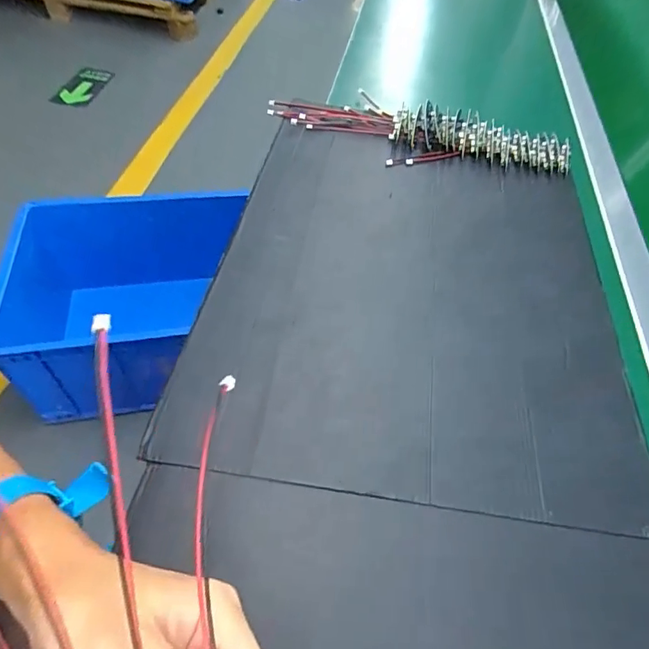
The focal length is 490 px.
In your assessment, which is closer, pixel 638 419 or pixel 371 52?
pixel 638 419

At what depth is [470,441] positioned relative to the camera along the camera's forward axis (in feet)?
1.193

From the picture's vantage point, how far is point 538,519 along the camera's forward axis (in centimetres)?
32.3

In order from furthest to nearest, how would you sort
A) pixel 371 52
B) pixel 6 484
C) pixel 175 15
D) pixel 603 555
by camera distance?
pixel 175 15
pixel 371 52
pixel 603 555
pixel 6 484

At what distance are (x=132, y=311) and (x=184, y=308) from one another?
0.147 metres

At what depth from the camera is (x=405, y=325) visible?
416 mm

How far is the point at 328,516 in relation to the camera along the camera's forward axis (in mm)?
332

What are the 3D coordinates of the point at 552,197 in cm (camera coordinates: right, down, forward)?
(26.0, -14.6, 53.0)

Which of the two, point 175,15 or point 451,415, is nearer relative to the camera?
point 451,415

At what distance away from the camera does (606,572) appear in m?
0.307

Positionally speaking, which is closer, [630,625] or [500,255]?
[630,625]

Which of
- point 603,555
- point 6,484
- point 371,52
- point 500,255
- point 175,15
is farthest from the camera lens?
point 175,15

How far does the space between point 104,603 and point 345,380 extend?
0.677 ft

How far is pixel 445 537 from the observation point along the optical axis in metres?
0.324

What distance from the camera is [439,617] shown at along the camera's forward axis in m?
0.322

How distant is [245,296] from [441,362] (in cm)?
17.4

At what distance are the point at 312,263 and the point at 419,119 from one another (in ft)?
0.825

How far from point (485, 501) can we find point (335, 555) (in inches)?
4.18

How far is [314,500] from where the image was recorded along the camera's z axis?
0.330 meters

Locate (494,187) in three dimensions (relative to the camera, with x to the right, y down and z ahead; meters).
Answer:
(0.199, -0.160, 0.547)

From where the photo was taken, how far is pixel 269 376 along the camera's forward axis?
1.224ft

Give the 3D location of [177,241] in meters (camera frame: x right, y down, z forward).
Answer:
(-0.365, -0.211, 1.242)

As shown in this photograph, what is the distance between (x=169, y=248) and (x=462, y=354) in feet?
3.357
